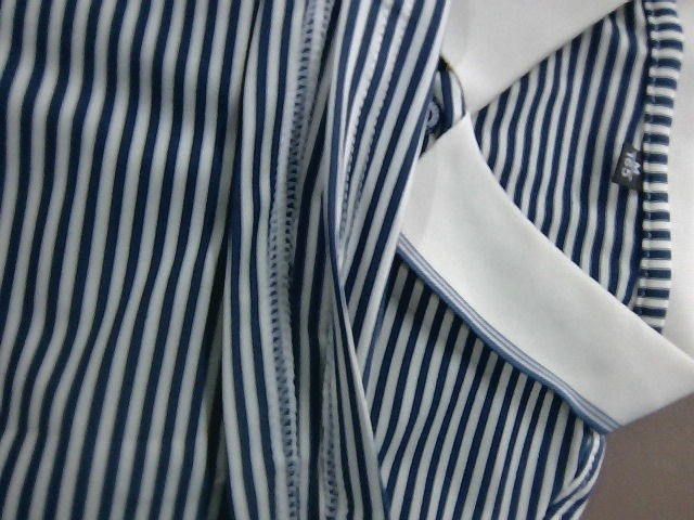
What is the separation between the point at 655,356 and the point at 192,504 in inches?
6.02

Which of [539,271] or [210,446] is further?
[539,271]

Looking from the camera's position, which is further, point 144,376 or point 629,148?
point 629,148

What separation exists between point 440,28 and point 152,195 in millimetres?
100

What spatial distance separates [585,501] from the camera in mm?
169

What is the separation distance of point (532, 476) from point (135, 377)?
0.129 metres

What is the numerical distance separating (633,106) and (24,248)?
201mm

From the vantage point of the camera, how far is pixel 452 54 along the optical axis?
161 mm

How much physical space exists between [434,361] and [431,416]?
0.017 metres

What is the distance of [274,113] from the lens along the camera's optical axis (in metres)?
0.147

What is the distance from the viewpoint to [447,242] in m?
0.159

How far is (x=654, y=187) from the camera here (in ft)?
0.577

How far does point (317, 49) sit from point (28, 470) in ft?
0.461

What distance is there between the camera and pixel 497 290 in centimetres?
16.2

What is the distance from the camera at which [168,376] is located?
0.458 feet

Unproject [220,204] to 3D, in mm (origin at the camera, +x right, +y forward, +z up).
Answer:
(-37, 147, 16)

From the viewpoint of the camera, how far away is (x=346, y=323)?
0.130 meters

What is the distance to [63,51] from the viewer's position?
0.455 ft

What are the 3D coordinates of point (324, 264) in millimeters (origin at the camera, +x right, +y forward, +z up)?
(-7, 147, -2)

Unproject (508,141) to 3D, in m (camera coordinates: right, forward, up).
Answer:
(0.055, 0.172, 0.040)

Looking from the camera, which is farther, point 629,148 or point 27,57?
point 629,148
